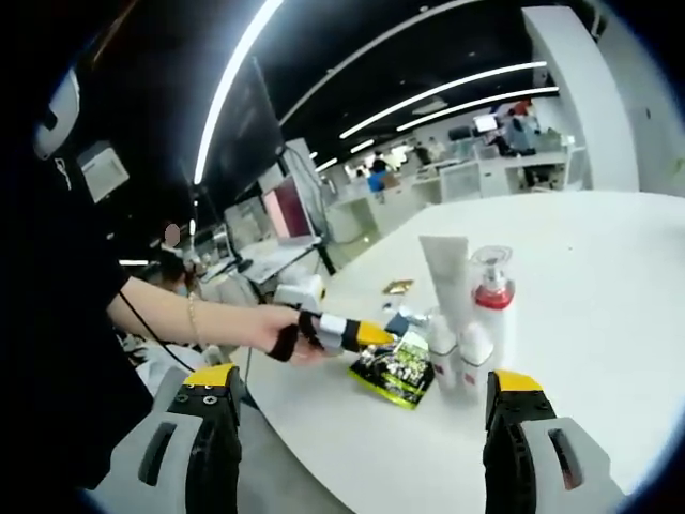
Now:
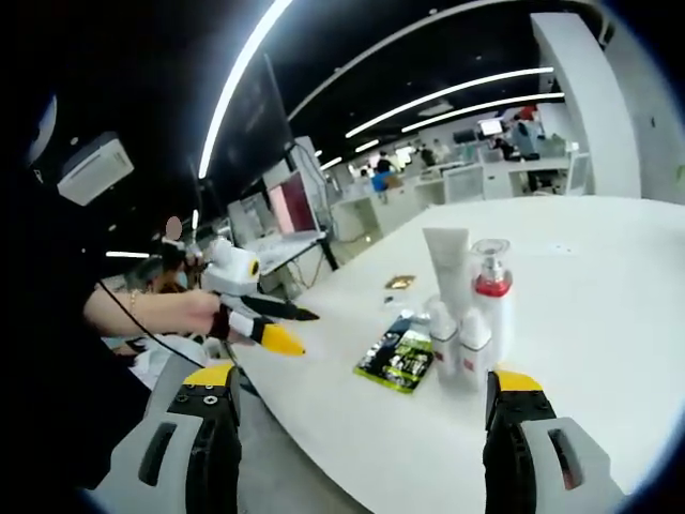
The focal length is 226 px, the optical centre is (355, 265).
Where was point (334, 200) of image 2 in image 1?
[330, 202]
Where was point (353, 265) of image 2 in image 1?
[350, 269]
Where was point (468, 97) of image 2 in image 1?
[462, 94]
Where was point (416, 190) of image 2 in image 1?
[413, 189]
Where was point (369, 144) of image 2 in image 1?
[364, 144]
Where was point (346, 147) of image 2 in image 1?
[341, 148]
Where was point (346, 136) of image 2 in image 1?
[340, 137]
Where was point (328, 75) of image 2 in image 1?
[320, 77]
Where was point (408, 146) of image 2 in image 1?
[403, 145]
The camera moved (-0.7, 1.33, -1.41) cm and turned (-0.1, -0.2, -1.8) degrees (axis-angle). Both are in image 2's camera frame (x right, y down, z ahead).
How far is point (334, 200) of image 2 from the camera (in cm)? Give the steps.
Match in image 1: (330, 202)
Lens distortion: small
Corrected for the turn = (330, 202) rotated by (0.1, 0.2, 1.8) degrees = (333, 201)
Parallax in x = 333 - 334 = -1 px, too small to triangulate
Depth by eye: about 411.4 cm
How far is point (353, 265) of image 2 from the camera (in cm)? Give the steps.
Match in image 1: (350, 269)
Lens distortion: small
Corrected for the turn = (350, 269) rotated by (0.1, 0.2, 1.8) degrees = (351, 268)
Parallax in y = 268 - 265 = 3 px, too small to triangulate
Depth by eye: about 79.2 cm
